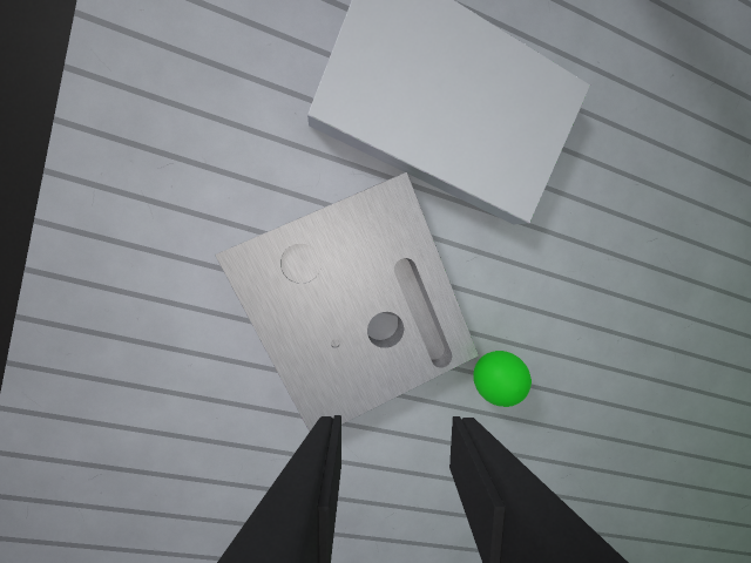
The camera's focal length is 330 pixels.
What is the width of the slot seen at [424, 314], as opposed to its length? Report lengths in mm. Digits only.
22
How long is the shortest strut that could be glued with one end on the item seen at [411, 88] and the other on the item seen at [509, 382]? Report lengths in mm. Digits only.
134
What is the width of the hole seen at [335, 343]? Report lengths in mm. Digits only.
9
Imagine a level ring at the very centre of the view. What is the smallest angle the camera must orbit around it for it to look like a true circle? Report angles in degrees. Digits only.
12
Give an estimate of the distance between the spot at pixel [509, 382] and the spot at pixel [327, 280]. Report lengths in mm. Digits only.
201
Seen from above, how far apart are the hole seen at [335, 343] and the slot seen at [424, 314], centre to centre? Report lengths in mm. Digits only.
91
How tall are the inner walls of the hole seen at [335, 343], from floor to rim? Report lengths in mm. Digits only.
3
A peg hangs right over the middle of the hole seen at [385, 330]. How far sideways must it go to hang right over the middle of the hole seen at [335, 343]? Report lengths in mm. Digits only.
50
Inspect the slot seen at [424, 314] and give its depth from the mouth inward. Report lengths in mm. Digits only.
22
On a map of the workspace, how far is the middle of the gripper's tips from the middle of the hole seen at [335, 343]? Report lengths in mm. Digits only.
41
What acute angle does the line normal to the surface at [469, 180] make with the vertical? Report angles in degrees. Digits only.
0
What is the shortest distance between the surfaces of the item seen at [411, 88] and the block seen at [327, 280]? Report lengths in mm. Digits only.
5
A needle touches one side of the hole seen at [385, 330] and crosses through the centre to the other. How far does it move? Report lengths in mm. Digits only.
37
